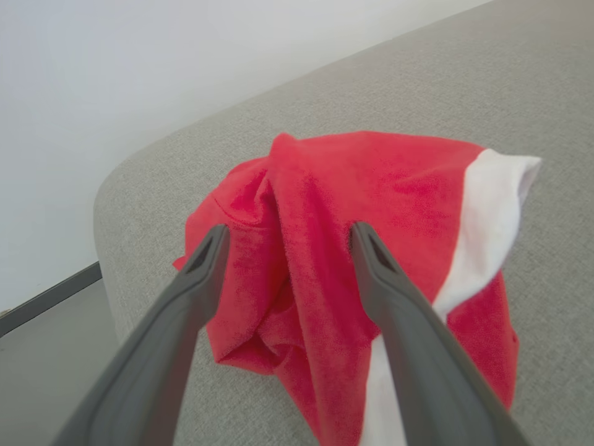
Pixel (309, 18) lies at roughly 0.642 metres from the camera.
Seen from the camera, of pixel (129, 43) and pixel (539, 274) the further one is pixel (129, 43).
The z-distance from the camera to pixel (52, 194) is 0.540 metres.
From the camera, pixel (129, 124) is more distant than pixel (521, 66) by 0.203 metres.
